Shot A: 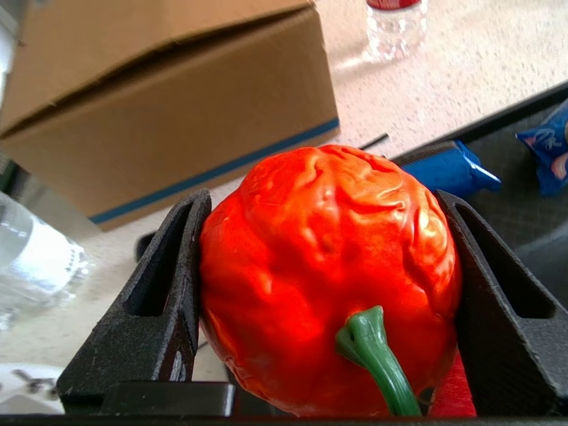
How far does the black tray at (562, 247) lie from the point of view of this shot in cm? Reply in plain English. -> Relative to the camera, the black tray at (562, 247) sits at a depth of 28.7 centimetres.
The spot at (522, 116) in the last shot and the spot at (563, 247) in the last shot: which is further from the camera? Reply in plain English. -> Comparing the spot at (522, 116) in the last shot with the spot at (563, 247) in the last shot, the object at greater depth is the spot at (522, 116) in the last shot.
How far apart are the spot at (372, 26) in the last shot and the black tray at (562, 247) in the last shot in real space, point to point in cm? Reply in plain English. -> The distance from the spot at (372, 26) in the last shot to the black tray at (562, 247) in the last shot is 30.7 centimetres.
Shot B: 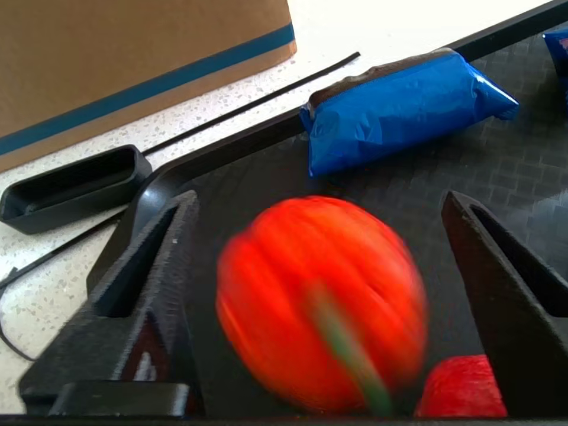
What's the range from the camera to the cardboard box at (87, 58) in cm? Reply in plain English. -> The z-distance from the camera to the cardboard box at (87, 58) is 25.9 centimetres.
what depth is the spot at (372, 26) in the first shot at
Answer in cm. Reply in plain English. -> The distance between the lens and the spot at (372, 26) in the first shot is 43.9 centimetres.
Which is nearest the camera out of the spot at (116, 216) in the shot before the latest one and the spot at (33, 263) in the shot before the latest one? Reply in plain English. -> Comparing the spot at (116, 216) in the shot before the latest one and the spot at (33, 263) in the shot before the latest one, the smaller distance from the camera belongs to the spot at (33, 263) in the shot before the latest one.
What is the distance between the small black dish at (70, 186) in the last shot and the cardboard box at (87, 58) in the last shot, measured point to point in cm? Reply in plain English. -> The Euclidean distance from the small black dish at (70, 186) in the last shot to the cardboard box at (87, 58) in the last shot measures 8.9 centimetres.
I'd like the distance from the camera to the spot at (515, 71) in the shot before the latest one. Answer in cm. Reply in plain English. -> Along the camera's viewing axis, the spot at (515, 71) in the shot before the latest one is 39.7 centimetres out.
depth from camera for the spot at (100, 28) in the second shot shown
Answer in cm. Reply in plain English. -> The spot at (100, 28) in the second shot shown sits 24.5 centimetres from the camera.
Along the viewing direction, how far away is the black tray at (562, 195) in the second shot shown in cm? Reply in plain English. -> The distance between the camera and the black tray at (562, 195) in the second shot shown comes out to 20.4 centimetres.
